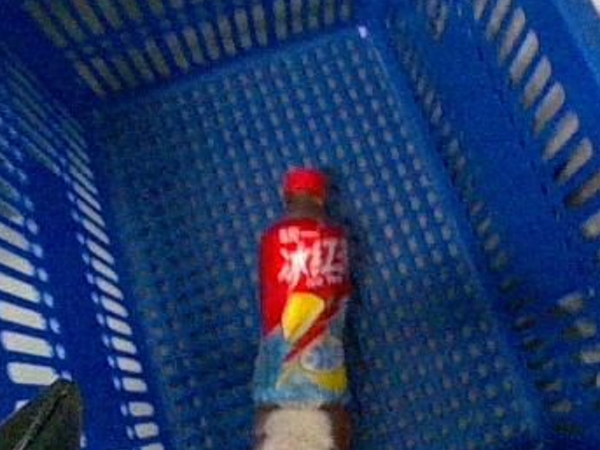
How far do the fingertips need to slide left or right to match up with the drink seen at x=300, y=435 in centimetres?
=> 1.1 left
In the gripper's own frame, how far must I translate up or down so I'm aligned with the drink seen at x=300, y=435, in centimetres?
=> 25.7 down
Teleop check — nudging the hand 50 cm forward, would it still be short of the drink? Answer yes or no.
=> No
